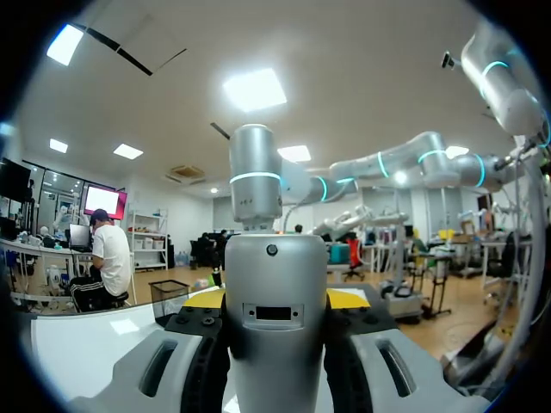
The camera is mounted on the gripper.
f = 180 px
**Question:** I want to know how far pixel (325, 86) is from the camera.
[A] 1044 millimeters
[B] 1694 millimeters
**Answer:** [B]

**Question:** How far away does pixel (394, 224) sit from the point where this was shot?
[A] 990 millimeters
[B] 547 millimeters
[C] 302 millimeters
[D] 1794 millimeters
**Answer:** [D]

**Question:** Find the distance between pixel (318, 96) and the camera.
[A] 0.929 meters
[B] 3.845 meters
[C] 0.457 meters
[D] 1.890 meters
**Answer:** [D]

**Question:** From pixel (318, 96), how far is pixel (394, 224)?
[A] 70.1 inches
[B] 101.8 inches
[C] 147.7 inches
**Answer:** [A]

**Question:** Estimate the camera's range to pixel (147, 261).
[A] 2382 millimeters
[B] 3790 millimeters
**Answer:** [B]

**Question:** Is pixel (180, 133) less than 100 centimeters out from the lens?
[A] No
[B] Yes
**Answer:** [A]

